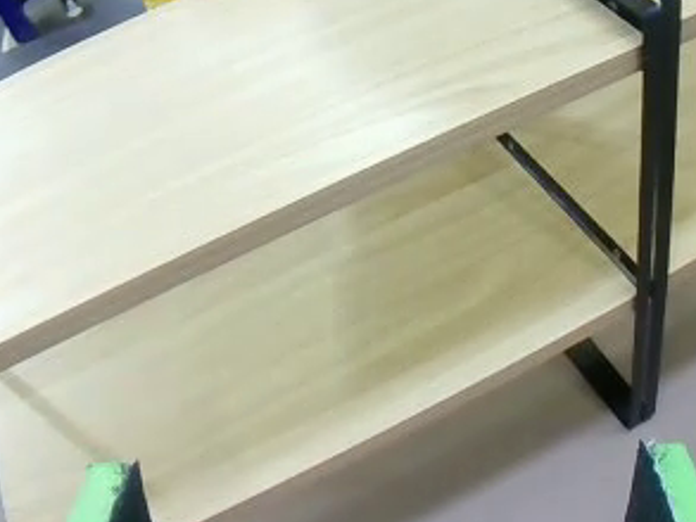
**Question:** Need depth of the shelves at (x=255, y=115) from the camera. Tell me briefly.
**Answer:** 379 mm from the camera.

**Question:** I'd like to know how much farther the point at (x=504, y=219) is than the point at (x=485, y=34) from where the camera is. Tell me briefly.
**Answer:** Depth difference is 169 mm.

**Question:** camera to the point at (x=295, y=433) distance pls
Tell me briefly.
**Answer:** The camera is 481 mm from the point at (x=295, y=433).

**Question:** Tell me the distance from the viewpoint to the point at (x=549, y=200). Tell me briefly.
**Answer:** Maybe 552 mm.

